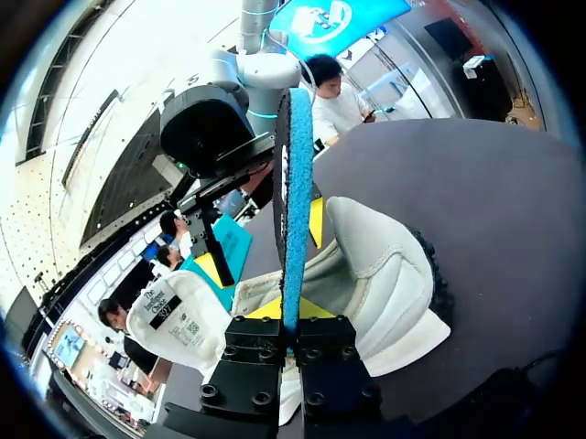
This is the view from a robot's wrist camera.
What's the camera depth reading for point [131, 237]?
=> 521 centimetres
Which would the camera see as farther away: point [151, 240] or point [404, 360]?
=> point [151, 240]
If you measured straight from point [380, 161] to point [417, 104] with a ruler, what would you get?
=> 173 centimetres
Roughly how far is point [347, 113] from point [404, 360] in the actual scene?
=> 128 centimetres
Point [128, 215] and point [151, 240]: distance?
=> 141 centimetres
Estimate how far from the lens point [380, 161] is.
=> 37 centimetres
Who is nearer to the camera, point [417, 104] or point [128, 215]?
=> point [417, 104]
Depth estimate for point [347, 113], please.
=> 106 centimetres
